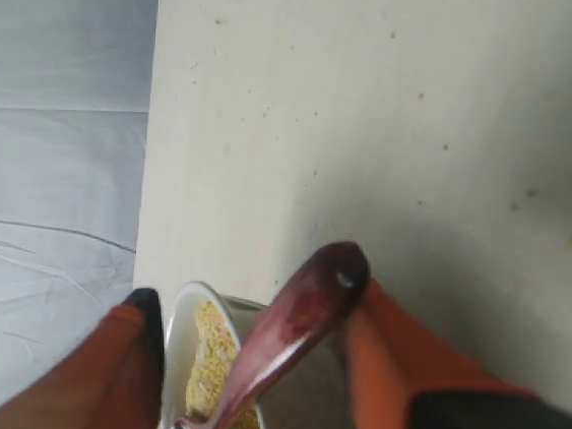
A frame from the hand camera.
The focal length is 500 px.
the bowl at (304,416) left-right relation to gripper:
right
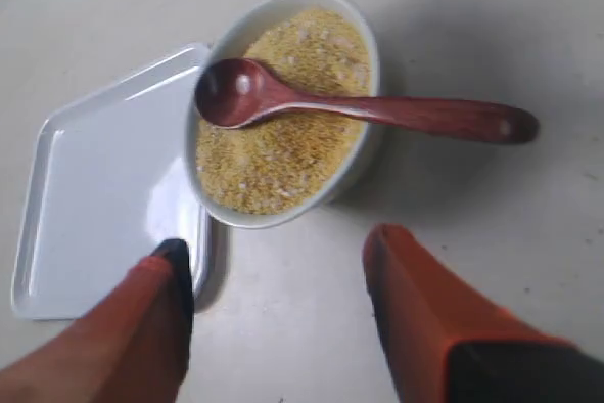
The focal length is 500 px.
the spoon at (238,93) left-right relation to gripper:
left
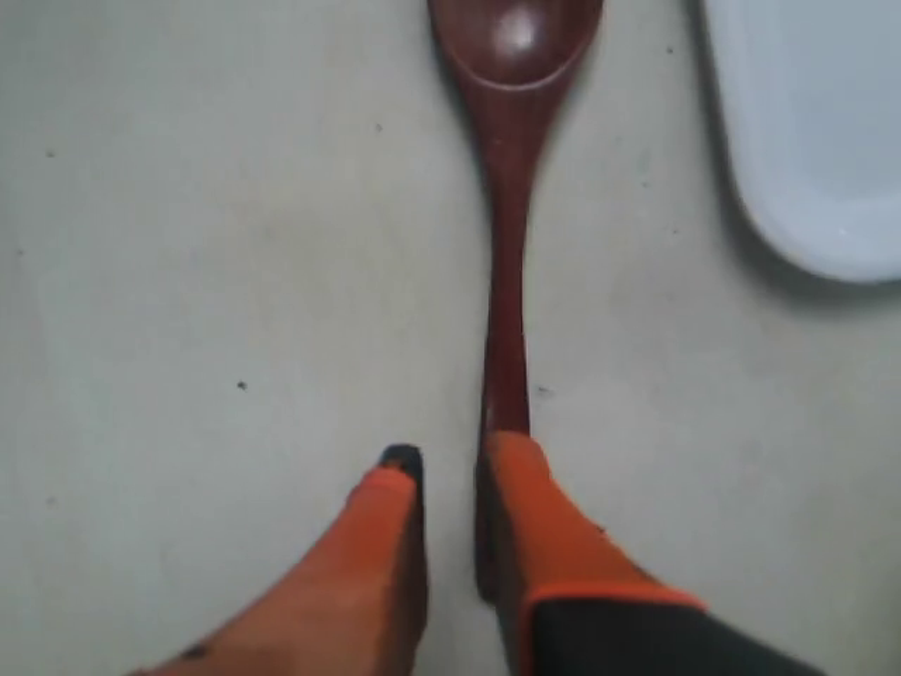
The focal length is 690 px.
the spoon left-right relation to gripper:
right
